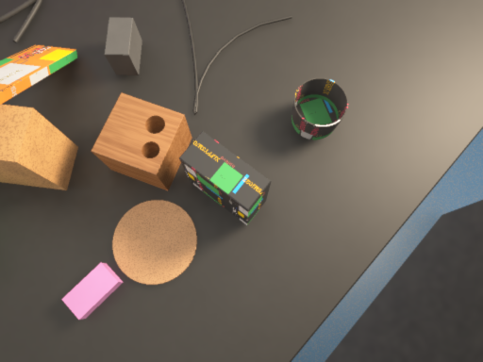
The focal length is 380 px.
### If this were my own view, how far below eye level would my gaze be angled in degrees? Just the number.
74

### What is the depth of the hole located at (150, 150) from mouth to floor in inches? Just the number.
1

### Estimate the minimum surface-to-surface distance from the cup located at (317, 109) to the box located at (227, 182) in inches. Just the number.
3

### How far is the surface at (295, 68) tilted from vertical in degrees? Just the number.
90

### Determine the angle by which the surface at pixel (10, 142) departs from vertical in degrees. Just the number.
90

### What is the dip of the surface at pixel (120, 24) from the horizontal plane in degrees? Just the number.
0

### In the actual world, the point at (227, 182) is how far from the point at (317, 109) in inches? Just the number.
7

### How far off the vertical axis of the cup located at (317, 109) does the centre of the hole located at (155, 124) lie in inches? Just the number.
7

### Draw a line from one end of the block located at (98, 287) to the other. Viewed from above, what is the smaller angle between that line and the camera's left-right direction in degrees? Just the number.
45

